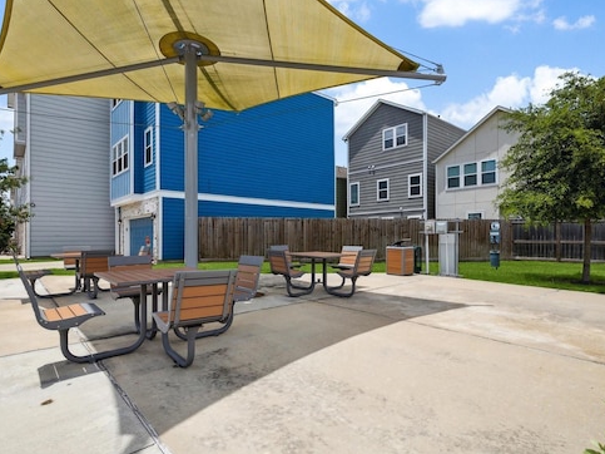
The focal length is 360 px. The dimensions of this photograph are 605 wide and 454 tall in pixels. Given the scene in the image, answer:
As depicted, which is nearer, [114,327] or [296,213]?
[114,327]

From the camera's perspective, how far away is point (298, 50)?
648 centimetres

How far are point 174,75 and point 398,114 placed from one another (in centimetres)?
1852

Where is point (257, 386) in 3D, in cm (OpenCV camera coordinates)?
(-42, 146, 329)

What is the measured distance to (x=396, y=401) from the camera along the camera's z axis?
3028 millimetres

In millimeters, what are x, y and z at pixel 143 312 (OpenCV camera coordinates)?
(-1883, 1014, 4196)

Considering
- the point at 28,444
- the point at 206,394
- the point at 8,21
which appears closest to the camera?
the point at 28,444

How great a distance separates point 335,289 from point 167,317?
16.2 feet

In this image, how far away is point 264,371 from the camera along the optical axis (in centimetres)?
364

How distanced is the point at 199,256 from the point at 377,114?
54.5 ft

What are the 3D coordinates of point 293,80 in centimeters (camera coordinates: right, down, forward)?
(-22, -341, 840)

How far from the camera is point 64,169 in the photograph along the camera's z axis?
1890 cm

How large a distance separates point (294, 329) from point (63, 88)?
791cm

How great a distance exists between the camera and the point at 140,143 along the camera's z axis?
54.7 ft

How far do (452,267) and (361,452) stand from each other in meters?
10.3

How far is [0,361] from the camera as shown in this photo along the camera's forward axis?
3.88 m

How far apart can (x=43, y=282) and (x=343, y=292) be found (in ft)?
28.3

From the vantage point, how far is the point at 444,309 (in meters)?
6.61

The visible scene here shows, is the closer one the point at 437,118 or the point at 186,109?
the point at 186,109

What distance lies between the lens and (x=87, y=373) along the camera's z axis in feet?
11.8

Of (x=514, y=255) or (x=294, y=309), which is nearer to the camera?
(x=294, y=309)

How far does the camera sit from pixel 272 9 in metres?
5.28

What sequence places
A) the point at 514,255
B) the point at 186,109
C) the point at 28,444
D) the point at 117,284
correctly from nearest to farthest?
1. the point at 28,444
2. the point at 117,284
3. the point at 186,109
4. the point at 514,255
